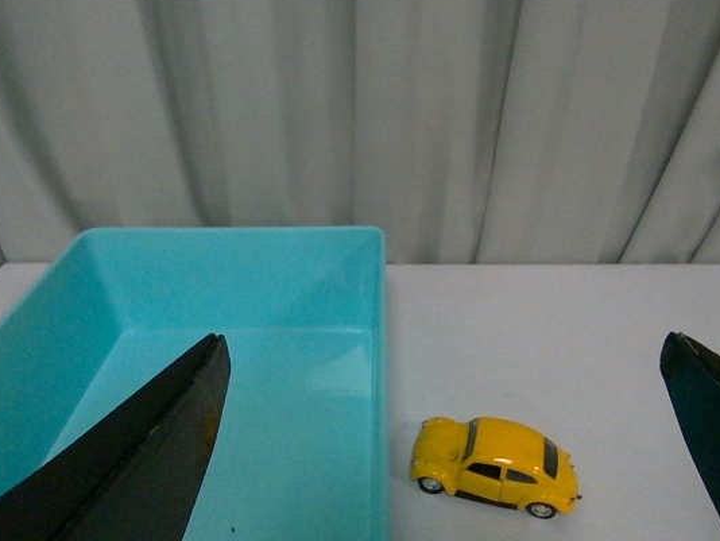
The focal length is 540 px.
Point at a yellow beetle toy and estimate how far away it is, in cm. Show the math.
Pixel: (498, 464)
Edge pixels: (413, 443), (578, 481)
Span in the image = √((578 − 413)² + (481 − 443)²) = 169 px
Physical span ≈ 10.5 cm
Distance from the camera = focal length × physical span / span in the image = 540 × 10.5 / 169 = 33.6 cm
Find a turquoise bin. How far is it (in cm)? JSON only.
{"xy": [380, 339], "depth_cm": 32.4}
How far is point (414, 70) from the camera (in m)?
0.44
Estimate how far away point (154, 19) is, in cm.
41.6
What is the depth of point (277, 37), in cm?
42.0
